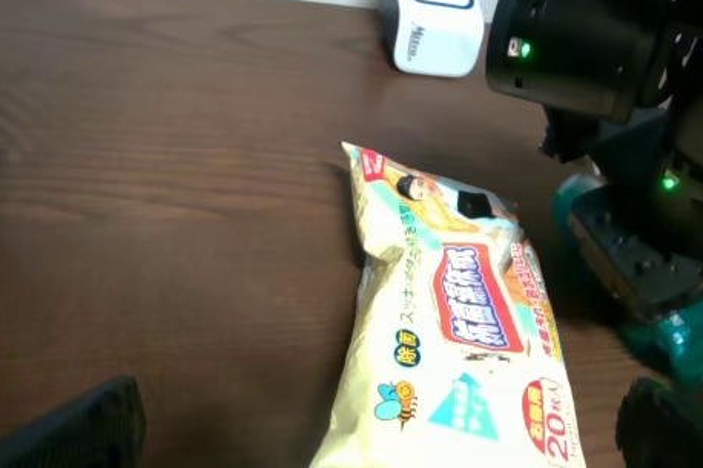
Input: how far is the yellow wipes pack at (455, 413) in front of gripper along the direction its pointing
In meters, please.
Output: 0.072 m.
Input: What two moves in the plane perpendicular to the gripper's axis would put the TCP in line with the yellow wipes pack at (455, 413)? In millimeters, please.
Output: 31 mm to the right, 78 mm down.
